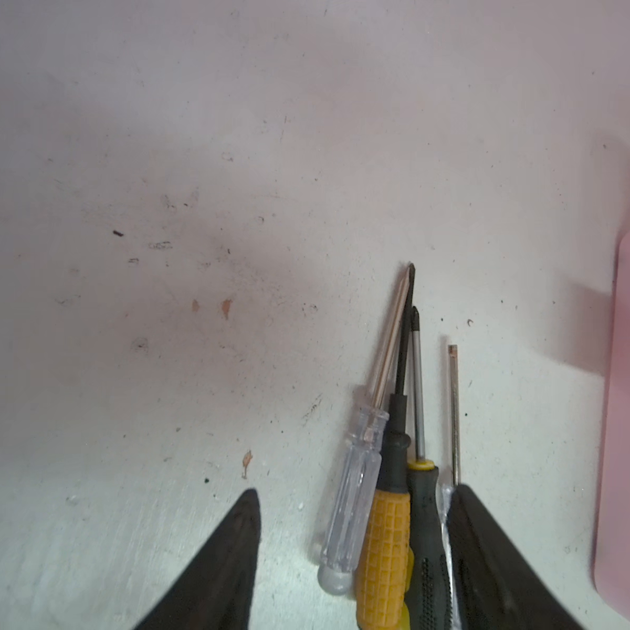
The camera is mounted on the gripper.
Based on the hand-eye camera, up or down to aim at the yellow-handled screwdriver at (386, 539)?
Options: down | up
down

Suppose you drive the end effector forward by 0.02 m. Would you still come up short of the yellow-handled screwdriver at (386, 539)?
Options: No | Yes
Yes

Which way is the yellow-handled screwdriver at (386, 539) from the gripper, left or right?
Options: right | left
right

